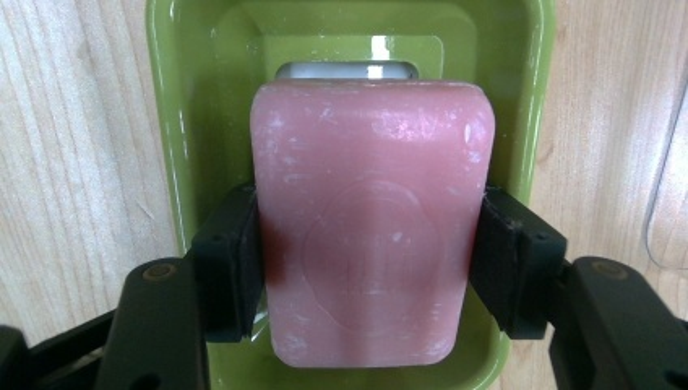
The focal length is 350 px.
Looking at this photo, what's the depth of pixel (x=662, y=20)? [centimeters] 12.2
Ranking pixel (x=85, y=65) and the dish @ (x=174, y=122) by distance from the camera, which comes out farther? pixel (x=85, y=65)
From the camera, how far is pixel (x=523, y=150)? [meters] 0.091
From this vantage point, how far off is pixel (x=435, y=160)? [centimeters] 6.6
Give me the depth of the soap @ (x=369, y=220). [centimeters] 7.0
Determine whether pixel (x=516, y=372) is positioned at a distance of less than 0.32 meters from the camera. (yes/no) yes
